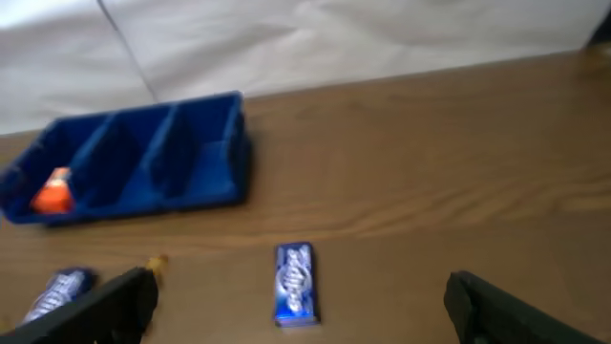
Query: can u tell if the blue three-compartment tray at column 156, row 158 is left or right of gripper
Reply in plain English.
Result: Looks like left.
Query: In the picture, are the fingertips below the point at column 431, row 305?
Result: No.
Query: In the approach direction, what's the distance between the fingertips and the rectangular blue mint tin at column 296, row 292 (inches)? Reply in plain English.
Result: Around 5.0 in forward.
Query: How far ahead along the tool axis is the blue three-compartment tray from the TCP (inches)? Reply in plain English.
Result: The blue three-compartment tray: 10.4 in.
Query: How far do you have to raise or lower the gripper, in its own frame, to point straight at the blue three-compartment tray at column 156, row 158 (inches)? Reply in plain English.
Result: Move the gripper 3.4 in down.
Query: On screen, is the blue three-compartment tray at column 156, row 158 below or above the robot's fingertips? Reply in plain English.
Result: The blue three-compartment tray at column 156, row 158 appears above the robot's fingertips in the image.
